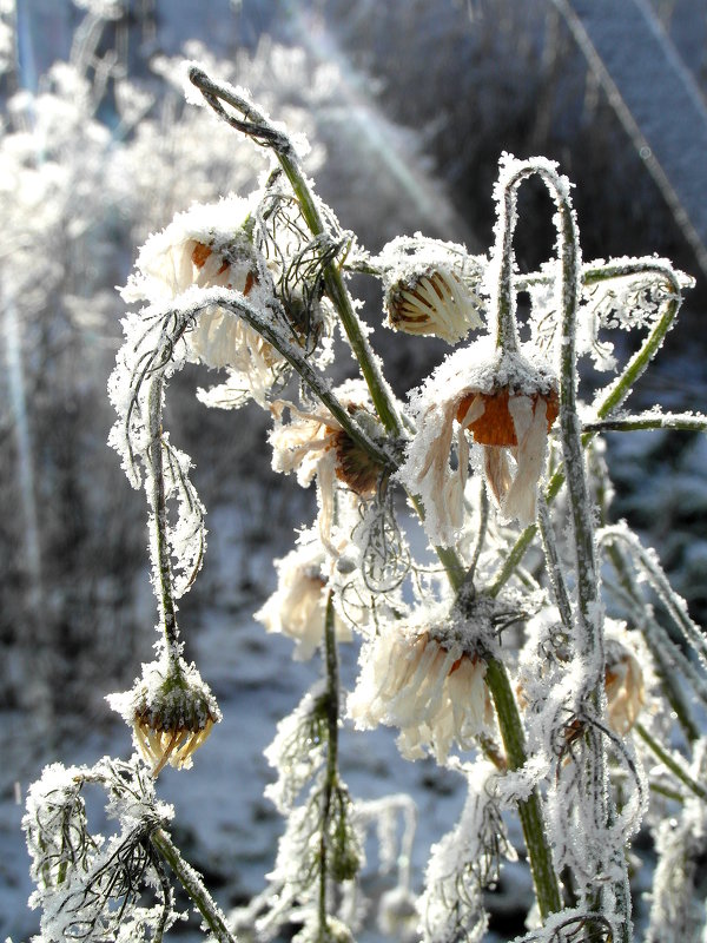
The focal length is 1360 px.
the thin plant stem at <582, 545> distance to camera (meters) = 0.142
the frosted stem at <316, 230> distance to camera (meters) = 0.162
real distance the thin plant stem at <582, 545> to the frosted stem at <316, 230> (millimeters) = 50
